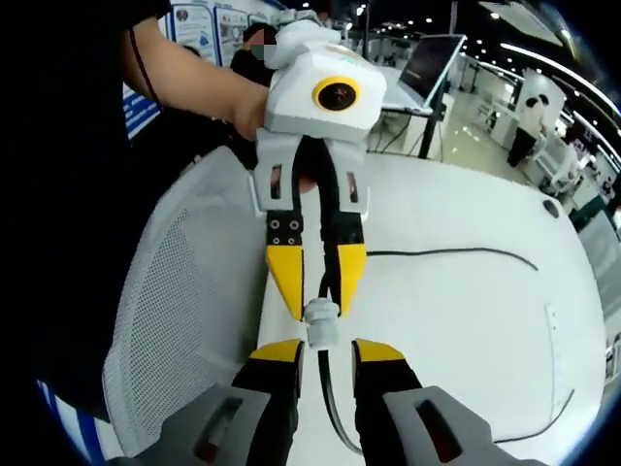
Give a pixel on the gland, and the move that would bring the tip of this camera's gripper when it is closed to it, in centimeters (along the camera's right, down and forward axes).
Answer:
(320, 323), offset (-0.4, -1.4, -1.4)

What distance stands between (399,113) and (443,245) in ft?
1.068

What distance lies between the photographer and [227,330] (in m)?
0.251

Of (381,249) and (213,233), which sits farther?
(381,249)

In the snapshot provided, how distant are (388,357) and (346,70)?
0.142 meters

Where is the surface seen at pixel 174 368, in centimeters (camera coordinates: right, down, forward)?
(-17.0, 14.8, 15.9)

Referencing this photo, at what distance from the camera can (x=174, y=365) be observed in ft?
0.528

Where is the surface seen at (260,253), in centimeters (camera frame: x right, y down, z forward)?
(-10.0, 2.1, 33.6)

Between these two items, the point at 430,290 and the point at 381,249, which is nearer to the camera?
the point at 430,290

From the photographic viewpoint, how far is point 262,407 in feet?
0.157

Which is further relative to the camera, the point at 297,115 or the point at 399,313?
the point at 399,313

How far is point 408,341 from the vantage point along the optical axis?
23.7cm

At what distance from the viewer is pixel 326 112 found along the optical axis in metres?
0.109

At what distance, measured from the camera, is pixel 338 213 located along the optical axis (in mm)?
132

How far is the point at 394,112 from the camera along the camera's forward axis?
0.400 meters

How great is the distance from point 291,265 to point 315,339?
0.148 ft

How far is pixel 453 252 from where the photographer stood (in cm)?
31.6

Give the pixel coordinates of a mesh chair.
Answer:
[185, 321]

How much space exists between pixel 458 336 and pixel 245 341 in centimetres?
31.7
